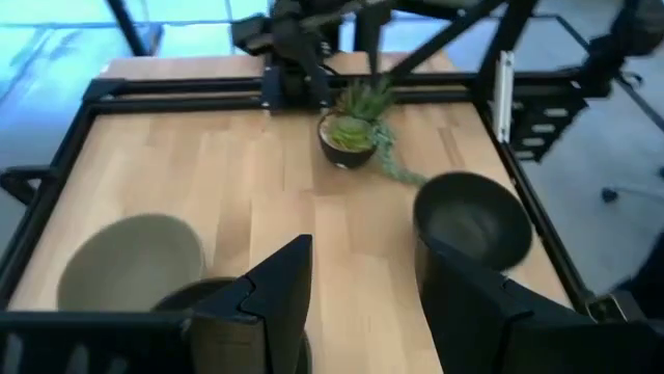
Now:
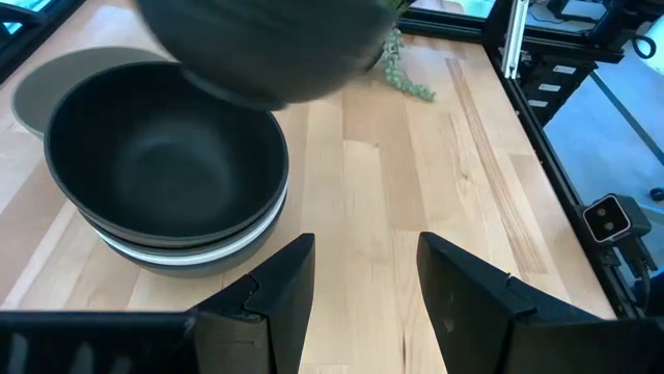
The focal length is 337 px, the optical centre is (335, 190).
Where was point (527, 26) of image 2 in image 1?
[516, 77]
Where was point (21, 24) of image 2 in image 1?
[42, 180]
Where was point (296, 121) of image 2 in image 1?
hidden
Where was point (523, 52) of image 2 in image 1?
[514, 104]
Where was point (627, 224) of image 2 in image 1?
hidden
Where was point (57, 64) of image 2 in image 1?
[88, 250]
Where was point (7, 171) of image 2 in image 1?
hidden
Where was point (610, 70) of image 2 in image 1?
hidden
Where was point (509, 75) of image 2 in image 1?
[503, 138]
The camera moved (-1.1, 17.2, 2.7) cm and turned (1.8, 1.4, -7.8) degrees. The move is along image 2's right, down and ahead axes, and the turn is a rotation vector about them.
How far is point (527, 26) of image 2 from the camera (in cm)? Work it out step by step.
Match in image 1: (516, 77)
Lens distortion: small
With the camera's turn undone = (516, 77) rotated by (-1.8, -1.4, 7.8) degrees = (517, 114)
Shift in y = 114 - 26 = 88 px
Pixels from centre = 114 - 190 = -76 px
Depth = (focal length · move down - pixels from centre · move ahead) / shift = (337 · 17.2 - (-76) · 2.7) / 88 = (5796.4 - (-205.2)) / 88 = 6001.6 / 88 = 68.2 cm
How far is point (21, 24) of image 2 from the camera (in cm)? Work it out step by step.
Match in image 1: (42, 180)
Lens distortion: small
With the camera's turn undone = (42, 180) rotated by (-1.8, -1.4, 7.8) degrees = (31, 149)
Shift in y = 149 - 24 = 125 px
Pixels from centre = 149 - 190 = -41 px
Depth = (focal length · move down - pixels from centre · move ahead) / shift = (337 · 17.2 - (-41) · 2.7) / 125 = (5796.4 - (-110.7)) / 125 = 5907.1 / 125 = 47.3 cm
